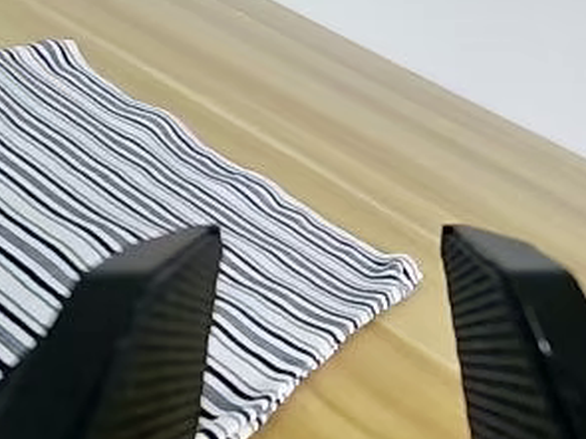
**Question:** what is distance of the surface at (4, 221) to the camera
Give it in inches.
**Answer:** Along the camera's viewing axis, the surface at (4, 221) is 9.4 in out.

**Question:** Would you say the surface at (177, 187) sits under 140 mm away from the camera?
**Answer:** no

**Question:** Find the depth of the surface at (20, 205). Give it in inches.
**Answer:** The estimated depth of the surface at (20, 205) from the camera is 9.9 in.

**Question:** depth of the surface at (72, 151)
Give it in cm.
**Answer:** The surface at (72, 151) sits 30.0 cm from the camera.

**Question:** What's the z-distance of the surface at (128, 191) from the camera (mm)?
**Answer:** The distance between the lens and the surface at (128, 191) is 292 mm.

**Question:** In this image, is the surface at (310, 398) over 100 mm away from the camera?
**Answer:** yes

